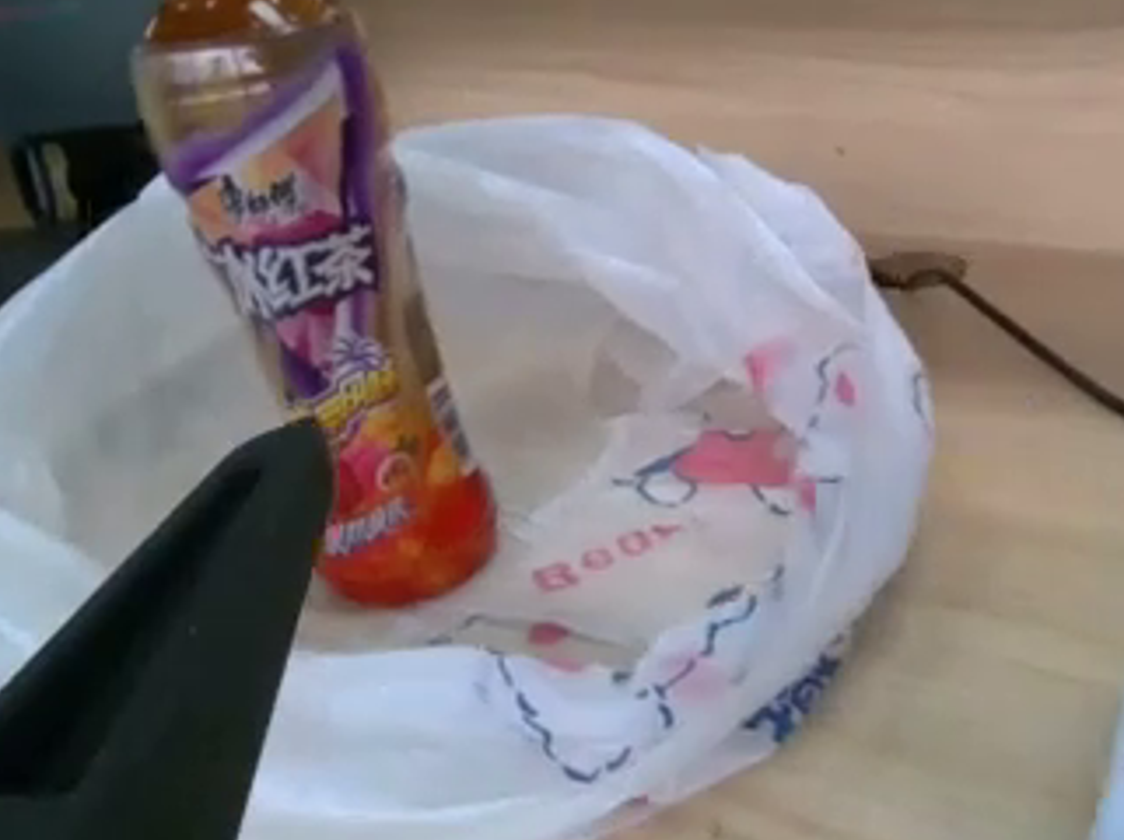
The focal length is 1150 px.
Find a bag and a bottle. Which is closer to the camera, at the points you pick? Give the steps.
Bag: pixel (691, 390), depth ≈ 45.5 cm
Bottle: pixel (257, 82), depth ≈ 29.5 cm
Compare the depths: 29.5 < 45.5
Closer to the camera: bottle
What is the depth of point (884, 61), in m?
0.553
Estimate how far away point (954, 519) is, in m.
0.388
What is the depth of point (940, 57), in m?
0.538
